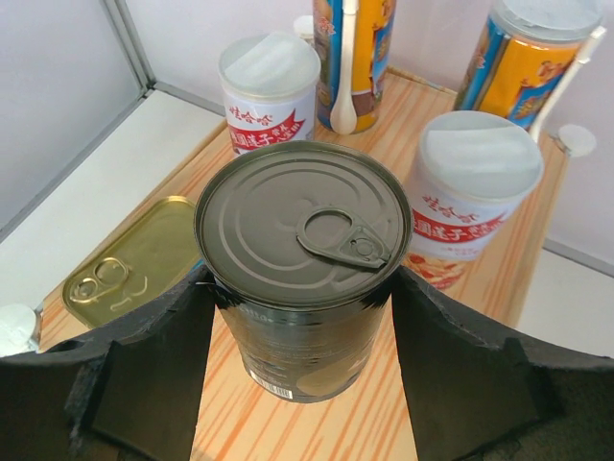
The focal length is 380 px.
> Judging from the image, how far is the surface at column 395, row 276 from the surface at column 338, row 146 (mm)? Tell me briefly.
Looks like 54 millimetres.
> Estimate the camera's range to the surface at column 162, row 441. Report lengths in mm. Tell me briefly.
88 millimetres or so.
> How long would a straight line from the surface at column 155, row 71 to the surface at column 76, row 173 be (mm)? Answer in a sentence.
My estimate is 288 millimetres.
> Which sits further from the lens, the surface at column 155, row 71 or the surface at column 47, row 364? Tell me briefly.
Probably the surface at column 155, row 71.
> The surface at column 424, row 140 closer than 370 millimetres to the lens?
yes
